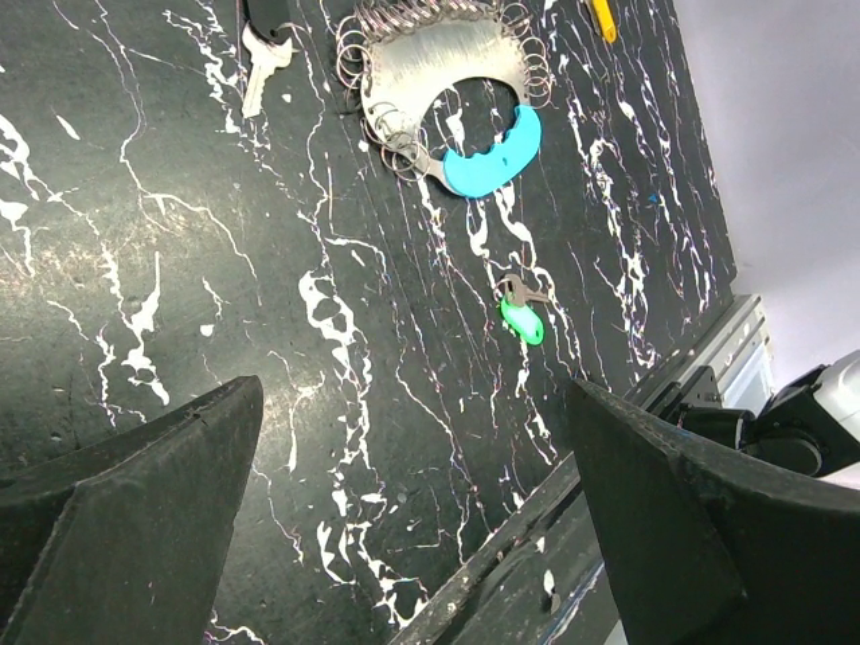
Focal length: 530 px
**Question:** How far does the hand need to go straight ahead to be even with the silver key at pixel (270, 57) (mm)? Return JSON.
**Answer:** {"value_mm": 190}

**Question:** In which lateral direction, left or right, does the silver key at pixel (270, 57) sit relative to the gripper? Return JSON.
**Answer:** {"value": "left"}

